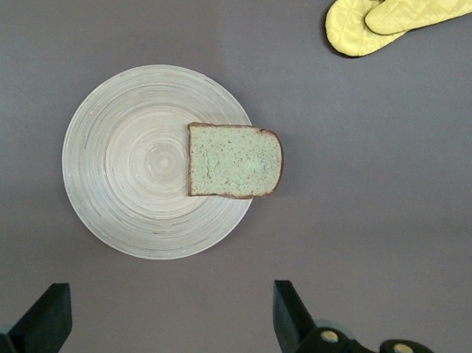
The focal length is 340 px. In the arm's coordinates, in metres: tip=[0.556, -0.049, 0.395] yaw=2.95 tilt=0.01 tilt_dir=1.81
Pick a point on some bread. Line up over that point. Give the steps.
Bread: at (234, 160)
Where the gripper would land: (188, 176)
Offset right in the picture ≈ 0.069 m
Offset up in the picture ≈ 0.027 m
Picture right, in the arm's axes = (cos(yaw), sin(yaw)) = (cos(2.95), sin(2.95)) = (-0.982, 0.190)
Picture up, in the arm's axes = (-sin(yaw), cos(yaw)) = (-0.190, -0.982)
Move = offset right * picture right + offset up * picture up = 0.069 * (-0.982, 0.190) + 0.027 * (-0.190, -0.982) = (-0.073, -0.013) m
Goal = tip + move = (0.556, -0.049) + (-0.073, -0.013) = (0.483, -0.062) m
Distance to move = sqrt((-0.073)^2 + (-0.013)^2) = 0.074 m
Lined up before moving (within 0.02 m)? 0.074 >= 0.02, so no
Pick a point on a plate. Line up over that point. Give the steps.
Plate: at (126, 138)
Where the gripper would land: (188, 176)
Offset right in the picture ≈ -0.098 m
Offset up in the picture ≈ 0.062 m
Picture right, in the arm's axes = (cos(yaw), sin(yaw)) = (cos(2.95), sin(2.95)) = (-0.982, 0.190)
Picture up, in the arm's axes = (-sin(yaw), cos(yaw)) = (-0.190, -0.982)
Move = offset right * picture right + offset up * picture up = -0.098 * (-0.982, 0.190) + 0.062 * (-0.190, -0.982) = (0.084, -0.080) m
Goal = tip + move = (0.556, -0.049) + (0.084, -0.080) = (0.640, -0.129) m
Distance to move = sqrt(0.084^2 + (-0.080)^2) = 0.116 m
Lined up before moving (within 0.02 m)? 0.116 >= 0.02, so no
